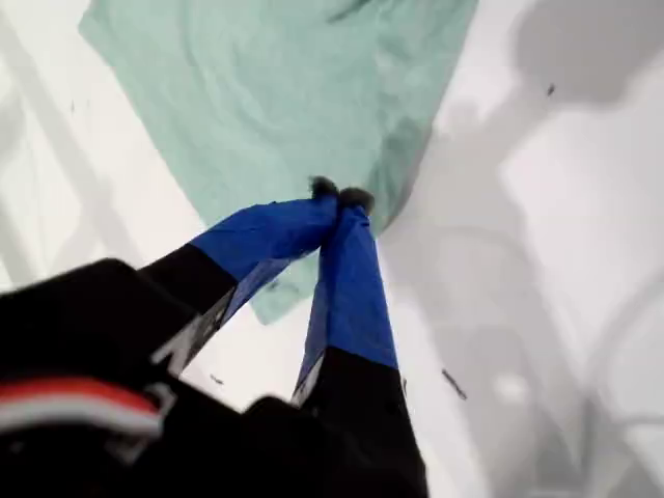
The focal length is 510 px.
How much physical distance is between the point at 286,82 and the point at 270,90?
0.045ft

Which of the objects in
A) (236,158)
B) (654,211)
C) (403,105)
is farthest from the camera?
(236,158)

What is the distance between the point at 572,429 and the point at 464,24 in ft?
0.674

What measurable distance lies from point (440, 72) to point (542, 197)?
8.3 cm

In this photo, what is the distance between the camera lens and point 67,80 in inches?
17.61

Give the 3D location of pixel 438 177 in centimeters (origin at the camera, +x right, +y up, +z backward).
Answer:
(5.9, 3.8, -27.4)

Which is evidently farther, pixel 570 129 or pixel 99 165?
pixel 99 165

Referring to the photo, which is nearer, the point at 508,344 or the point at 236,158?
the point at 508,344

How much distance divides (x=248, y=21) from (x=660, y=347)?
0.963 ft

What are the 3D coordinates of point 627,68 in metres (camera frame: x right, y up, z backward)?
(0.129, 0.078, -0.222)

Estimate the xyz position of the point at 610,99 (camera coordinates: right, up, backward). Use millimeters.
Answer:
(124, 66, -227)

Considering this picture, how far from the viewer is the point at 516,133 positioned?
0.250m

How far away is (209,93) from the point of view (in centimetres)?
35.7

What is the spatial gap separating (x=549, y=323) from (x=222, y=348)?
0.747 feet

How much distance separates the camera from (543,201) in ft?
0.807

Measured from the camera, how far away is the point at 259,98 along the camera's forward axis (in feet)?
1.092

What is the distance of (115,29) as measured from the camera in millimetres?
405

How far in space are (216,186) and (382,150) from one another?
5.24 inches

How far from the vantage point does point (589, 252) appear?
23.7 cm

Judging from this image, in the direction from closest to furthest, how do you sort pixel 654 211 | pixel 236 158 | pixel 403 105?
pixel 654 211, pixel 403 105, pixel 236 158

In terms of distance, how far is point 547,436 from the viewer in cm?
25.5

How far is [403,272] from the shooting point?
291mm
